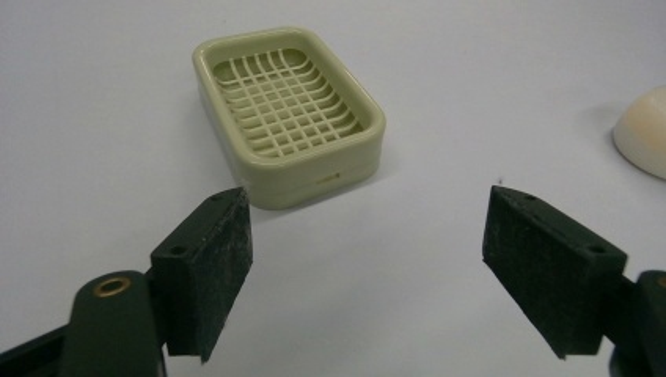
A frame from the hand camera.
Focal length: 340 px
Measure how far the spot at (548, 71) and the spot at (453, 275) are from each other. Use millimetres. 228
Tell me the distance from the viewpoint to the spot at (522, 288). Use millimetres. 85
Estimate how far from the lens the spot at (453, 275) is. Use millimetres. 169
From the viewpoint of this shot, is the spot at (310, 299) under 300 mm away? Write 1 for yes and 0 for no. 1
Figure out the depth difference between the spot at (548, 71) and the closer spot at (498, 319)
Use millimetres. 135
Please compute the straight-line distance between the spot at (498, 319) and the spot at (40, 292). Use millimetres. 206
